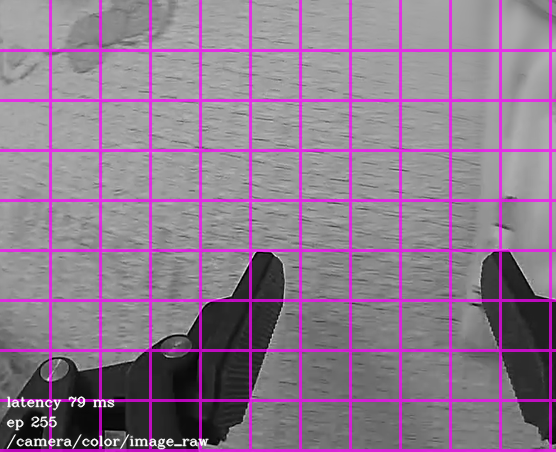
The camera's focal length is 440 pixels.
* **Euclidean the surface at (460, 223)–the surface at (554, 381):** 93 mm
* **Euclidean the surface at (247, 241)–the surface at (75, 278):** 82 mm
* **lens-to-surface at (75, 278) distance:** 177 mm
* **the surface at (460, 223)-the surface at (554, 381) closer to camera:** the surface at (554, 381)
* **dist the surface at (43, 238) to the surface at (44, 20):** 115 mm
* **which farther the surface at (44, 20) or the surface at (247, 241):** the surface at (44, 20)
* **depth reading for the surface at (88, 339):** 174 mm
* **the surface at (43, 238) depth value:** 182 mm
